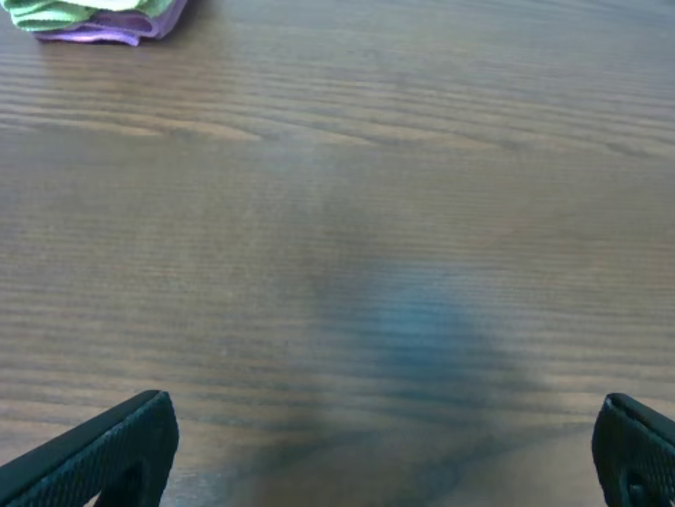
What distance along the pointing axis separates the jaws from the green cloth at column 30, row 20? Reply in plain English. The axial distance from the jaws to the green cloth is 28.1 cm.
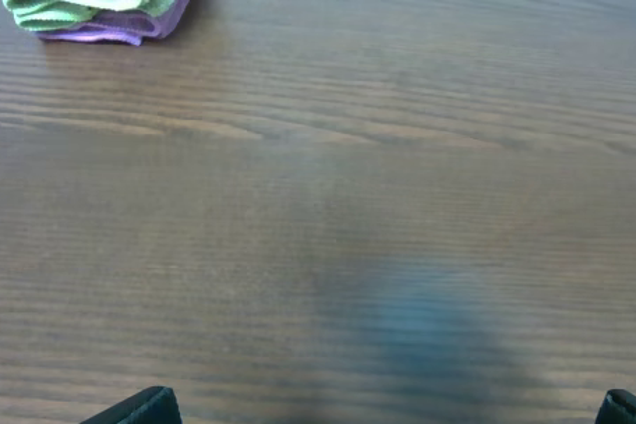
What distance along the pointing axis separates the jaws from the green cloth at column 56, row 20? Reply in plain English. The axial distance from the jaws to the green cloth at column 56, row 20 is 28.1 cm.
